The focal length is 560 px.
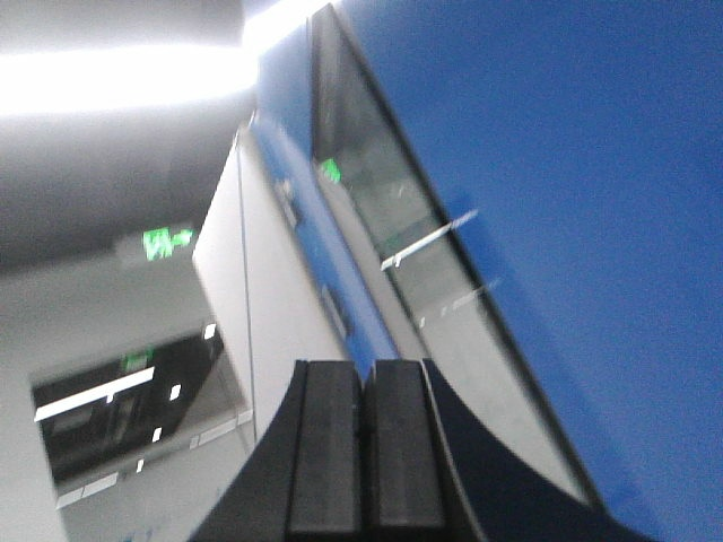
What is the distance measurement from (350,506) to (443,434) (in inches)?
0.77

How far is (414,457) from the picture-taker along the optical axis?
0.283ft

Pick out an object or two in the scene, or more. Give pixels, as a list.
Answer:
- blue door [586,180]

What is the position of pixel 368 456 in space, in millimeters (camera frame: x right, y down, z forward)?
(1, 32, 89)

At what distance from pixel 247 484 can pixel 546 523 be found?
0.040 metres

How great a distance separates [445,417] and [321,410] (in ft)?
0.069

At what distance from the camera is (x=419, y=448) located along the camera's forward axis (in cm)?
8.8

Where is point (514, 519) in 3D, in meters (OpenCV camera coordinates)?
(0.018, 0.032, 0.067)

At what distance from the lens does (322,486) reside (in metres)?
0.078

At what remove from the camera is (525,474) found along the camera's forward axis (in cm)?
7.8

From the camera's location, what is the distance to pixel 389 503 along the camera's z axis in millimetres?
79

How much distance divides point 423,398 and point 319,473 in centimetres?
2.7

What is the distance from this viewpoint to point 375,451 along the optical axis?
0.089 metres

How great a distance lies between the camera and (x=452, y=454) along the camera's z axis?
82mm

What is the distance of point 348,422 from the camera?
0.092m
